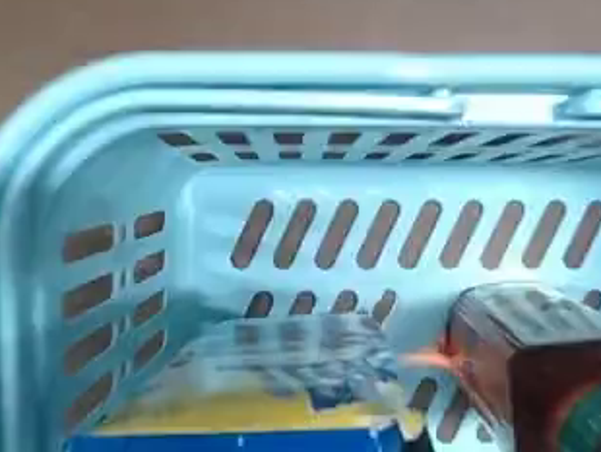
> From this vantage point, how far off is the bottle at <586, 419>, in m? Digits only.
0.239
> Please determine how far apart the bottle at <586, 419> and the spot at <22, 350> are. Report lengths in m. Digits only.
0.176
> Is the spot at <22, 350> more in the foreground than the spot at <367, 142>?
Yes
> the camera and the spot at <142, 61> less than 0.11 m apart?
No
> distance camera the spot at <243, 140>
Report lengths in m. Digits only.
0.274
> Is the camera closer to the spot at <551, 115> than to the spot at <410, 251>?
Yes
